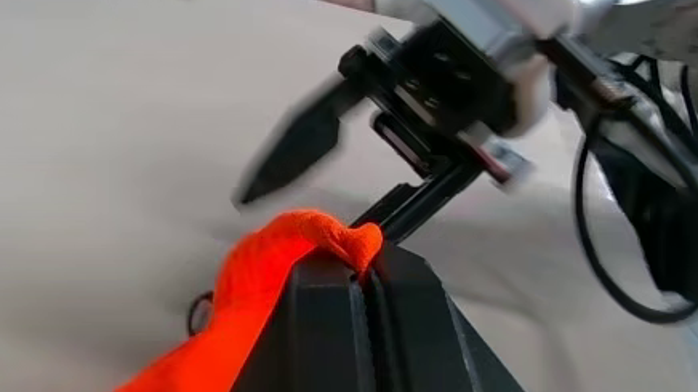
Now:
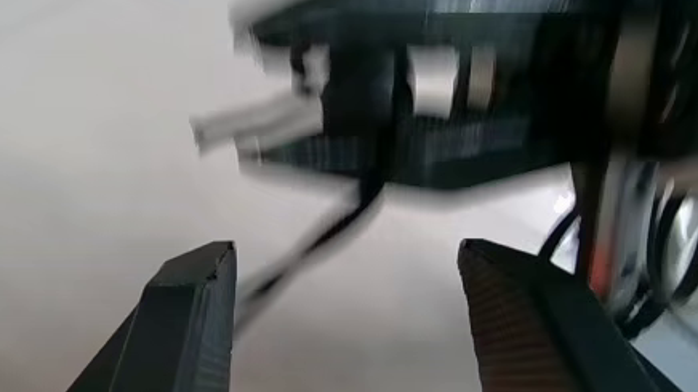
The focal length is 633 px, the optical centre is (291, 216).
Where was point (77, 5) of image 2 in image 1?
[86, 45]
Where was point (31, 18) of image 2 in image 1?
[49, 59]
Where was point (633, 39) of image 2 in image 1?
moved
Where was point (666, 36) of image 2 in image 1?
moved
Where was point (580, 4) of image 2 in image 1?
moved
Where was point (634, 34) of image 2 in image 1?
moved
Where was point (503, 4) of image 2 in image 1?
moved
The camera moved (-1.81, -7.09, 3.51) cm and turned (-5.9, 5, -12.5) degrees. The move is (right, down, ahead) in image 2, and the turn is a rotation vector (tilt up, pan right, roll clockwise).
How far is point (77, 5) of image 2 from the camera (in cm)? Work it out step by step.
Match in image 1: (86, 45)
Lens distortion: small
With the camera's turn undone = (86, 45) rotated by (5.9, -5, 12.5) degrees = (67, -83)
Parallax in y = -83 - 5 = -88 px
Pixels from centre = -83 - 216 = -299 px
Depth = (focal length * move down - pixels from centre * move ahead) / parallax = (633 * (-7.09) - (-299) * 3.51) / (-88) = (-4487.97 - (-1049.49)) / (-88) = -3438.48 / (-88) = 39.1 cm
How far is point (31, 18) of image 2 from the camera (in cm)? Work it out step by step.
Match in image 1: (49, 59)
Lens distortion: small
With the camera's turn undone = (49, 59) rotated by (5.9, -5, 12.5) degrees = (24, -78)
Parallax in y = -78 - 18 = -96 px
Pixels from centre = -78 - 216 = -294 px
Depth = (focal length * move down - pixels from centre * move ahead) / parallax = (633 * (-7.09) - (-294) * 3.51) / (-96) = (-4487.97 - (-1031.94)) / (-96) = -3456.03 / (-96) = 36.0 cm
